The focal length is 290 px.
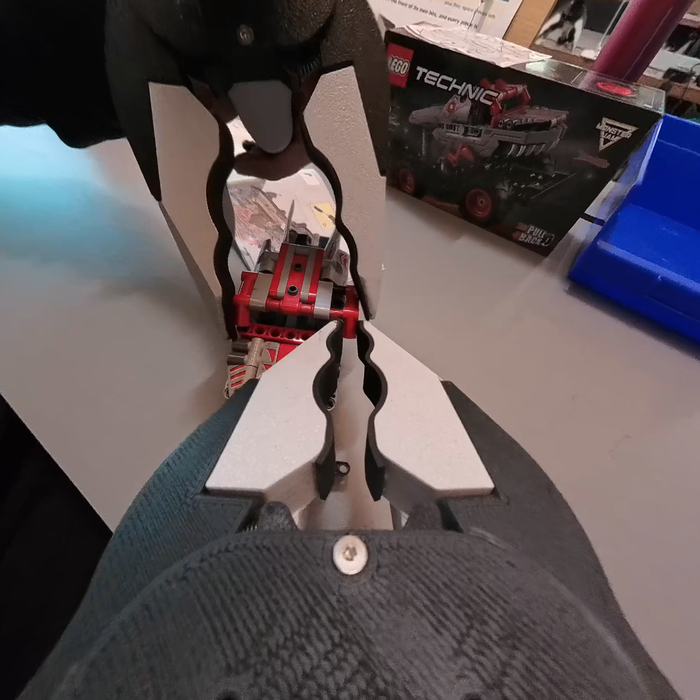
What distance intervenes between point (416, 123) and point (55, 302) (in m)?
0.395

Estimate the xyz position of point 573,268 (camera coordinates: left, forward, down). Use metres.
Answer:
(-0.244, 0.321, -0.089)

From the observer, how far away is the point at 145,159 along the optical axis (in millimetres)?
117

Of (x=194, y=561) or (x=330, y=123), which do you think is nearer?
(x=194, y=561)

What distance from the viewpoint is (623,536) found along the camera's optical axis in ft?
0.610

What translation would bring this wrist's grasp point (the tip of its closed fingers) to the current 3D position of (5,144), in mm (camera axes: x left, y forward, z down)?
(411, 198, -231)

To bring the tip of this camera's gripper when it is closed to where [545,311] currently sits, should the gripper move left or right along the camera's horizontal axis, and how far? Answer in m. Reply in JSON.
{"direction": "right", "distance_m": 0.198}

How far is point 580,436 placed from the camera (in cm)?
22.3

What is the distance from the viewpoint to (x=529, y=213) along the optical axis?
0.331 m

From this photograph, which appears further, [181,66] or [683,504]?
[683,504]

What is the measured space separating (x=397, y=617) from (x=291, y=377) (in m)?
0.066

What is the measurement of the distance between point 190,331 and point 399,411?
211 millimetres

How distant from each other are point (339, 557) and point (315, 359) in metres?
0.063

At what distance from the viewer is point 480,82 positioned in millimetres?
283

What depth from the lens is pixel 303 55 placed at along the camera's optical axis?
0.383ft

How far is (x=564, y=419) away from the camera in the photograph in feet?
0.754

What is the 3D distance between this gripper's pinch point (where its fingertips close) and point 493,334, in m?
0.179

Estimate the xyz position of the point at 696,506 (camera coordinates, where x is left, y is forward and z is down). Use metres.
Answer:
(-0.239, 0.202, 0.108)

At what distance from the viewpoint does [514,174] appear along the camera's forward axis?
1.033 feet

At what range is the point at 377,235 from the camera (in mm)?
136

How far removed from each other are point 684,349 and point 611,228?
0.674ft

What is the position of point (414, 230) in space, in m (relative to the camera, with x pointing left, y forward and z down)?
(-0.077, 0.352, -0.143)

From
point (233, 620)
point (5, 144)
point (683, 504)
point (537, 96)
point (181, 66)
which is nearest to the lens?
point (233, 620)

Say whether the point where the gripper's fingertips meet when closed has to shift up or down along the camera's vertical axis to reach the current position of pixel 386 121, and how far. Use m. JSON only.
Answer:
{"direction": "up", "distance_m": 0.080}

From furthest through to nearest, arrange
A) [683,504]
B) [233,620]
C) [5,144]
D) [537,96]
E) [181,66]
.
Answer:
1. [5,144]
2. [537,96]
3. [683,504]
4. [181,66]
5. [233,620]

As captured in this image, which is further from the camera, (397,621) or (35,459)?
(35,459)

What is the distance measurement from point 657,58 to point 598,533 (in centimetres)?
205.3
